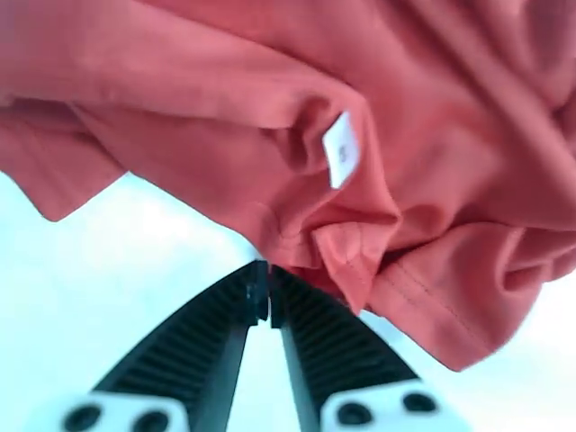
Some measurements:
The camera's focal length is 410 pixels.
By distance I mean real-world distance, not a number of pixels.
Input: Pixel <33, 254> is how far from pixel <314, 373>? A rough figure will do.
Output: 6 in
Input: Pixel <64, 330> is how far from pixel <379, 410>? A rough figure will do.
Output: 7 in
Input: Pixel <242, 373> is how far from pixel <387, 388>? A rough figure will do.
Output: 5 in
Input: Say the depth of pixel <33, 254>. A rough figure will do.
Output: 7 in
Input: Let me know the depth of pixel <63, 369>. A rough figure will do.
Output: 8 in
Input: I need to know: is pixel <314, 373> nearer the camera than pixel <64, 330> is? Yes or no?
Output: yes
